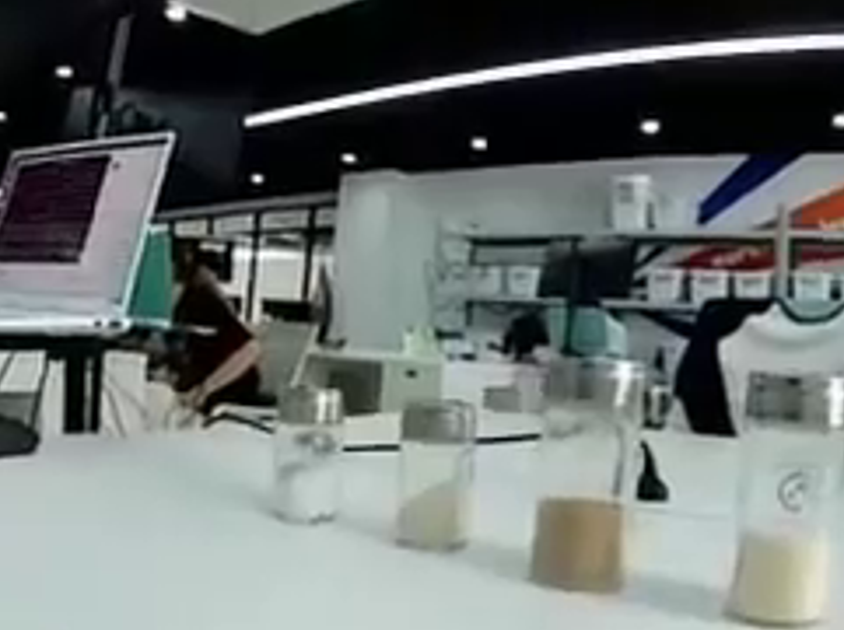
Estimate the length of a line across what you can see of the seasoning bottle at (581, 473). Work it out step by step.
Actual size ≈ 4.9 cm
Endpoints: (536, 469), (630, 478)
Apparent size = √((630 − 536)² + (478 − 469)²) = 94 px
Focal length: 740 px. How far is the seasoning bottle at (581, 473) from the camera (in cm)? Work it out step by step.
Distance = focal length × actual size ÷ apparent size = 740 × 4.9 ÷ 94 = 38.6 cm
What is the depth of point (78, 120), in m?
1.918
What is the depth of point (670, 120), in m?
5.457
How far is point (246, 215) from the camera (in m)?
5.659
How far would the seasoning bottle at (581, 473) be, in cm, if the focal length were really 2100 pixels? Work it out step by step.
Distance = focal length × actual size ÷ apparent size = 2100 × 4.9 ÷ 94 = 109.5 cm
